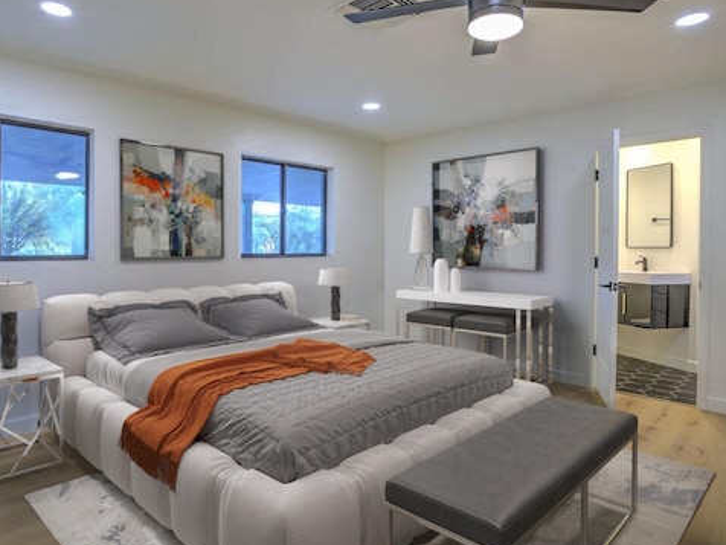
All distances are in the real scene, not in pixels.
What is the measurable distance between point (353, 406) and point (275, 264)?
9.46ft

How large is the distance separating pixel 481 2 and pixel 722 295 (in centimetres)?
322

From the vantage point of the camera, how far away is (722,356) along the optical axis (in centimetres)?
402

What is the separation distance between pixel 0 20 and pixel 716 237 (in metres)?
4.97

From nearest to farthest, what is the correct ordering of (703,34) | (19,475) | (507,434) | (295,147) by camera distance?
1. (507,434)
2. (19,475)
3. (703,34)
4. (295,147)

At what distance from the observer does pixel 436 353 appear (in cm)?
304

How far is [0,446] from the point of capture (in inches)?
116

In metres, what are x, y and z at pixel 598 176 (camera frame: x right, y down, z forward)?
(1.93, -0.80, 4.31)

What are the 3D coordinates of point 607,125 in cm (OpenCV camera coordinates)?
(207, -125, 443)

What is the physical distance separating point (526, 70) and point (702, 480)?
2.71 m

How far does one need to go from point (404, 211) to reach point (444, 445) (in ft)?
12.6

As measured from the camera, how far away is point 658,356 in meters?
5.67

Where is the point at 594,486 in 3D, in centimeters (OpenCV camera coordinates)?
(121, 113, 282)

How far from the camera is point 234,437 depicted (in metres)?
1.95

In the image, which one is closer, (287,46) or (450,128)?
(287,46)

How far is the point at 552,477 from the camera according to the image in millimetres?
1757

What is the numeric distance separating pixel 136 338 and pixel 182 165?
1613 mm

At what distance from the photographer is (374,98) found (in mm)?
4160

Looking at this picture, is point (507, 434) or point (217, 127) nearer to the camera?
point (507, 434)

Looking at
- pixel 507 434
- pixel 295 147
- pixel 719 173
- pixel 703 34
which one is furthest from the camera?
pixel 295 147

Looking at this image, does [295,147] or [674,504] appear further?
[295,147]

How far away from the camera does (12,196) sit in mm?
3133

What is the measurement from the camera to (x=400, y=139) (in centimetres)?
575
